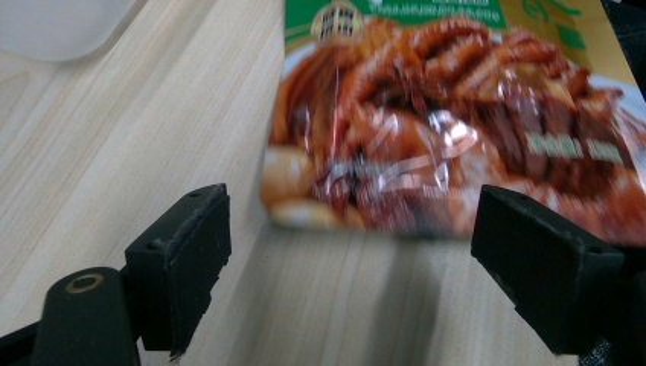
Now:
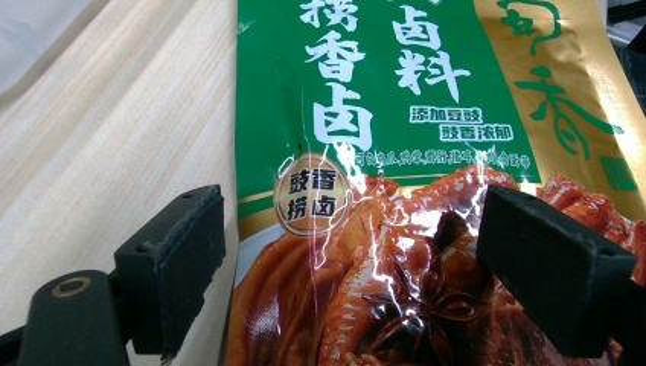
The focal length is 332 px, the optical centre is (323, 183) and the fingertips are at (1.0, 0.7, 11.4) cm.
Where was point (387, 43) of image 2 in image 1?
out of view
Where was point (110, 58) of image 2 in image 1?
[171, 21]
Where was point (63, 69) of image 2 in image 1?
[136, 30]
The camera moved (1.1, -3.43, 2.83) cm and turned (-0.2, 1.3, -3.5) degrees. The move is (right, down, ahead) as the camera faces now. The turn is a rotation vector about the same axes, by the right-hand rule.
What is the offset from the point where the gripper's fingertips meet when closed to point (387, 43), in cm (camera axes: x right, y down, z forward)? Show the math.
In image 1: out of view, so can't triangulate
Estimated depth ≈ 13.0 cm
Right of the camera = (x - centre x) * depth / focal length = (387 - 323) * 13.0 / 332 = 2.5 cm
Down from the camera = (y - centre y) * depth / focal length = (43 - 183) * 13.0 / 332 = -5.5 cm
Offset = (right, down, depth) - fingertips = (2.5, -5.5, 13.0) - (1.0, 0.7, 11.4) = (1.5, -6.2, 1.6) cm
Would the fingertips close on that exact spot? no
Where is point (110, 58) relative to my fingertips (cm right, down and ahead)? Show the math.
In image 1: (171, 21)
Lens distortion: small
With the camera's turn undone = (171, 21) rotated by (0.2, -1.3, 3.5) degrees = (172, 9)
Shift in x = 172 - 110 = 62 px
Pixels from centre = 172 - 323 = -151 px
Depth = (focal length * move right - pixels from centre * move ahead) / shift = (332 * 1.1 - (-151) * 2.83) / 62 = (365.2 - (-427.33)) / 62 = 792.53 / 62 = 12.8 cm
Right of the camera = (x - centre x) * depth / focal length = (110 - 323) * 12.8 / 332 = -8.2 cm
Down from the camera = (y - centre y) * depth / focal length = (58 - 183) * 12.8 / 332 = -4.8 cm
Offset = (right, down, depth) - fingertips = (-8.2, -4.8, 12.8) - (1.0, 0.7, 11.4) = (-9.2, -5.5, 1.4) cm
Would the fingertips close on that exact spot? no
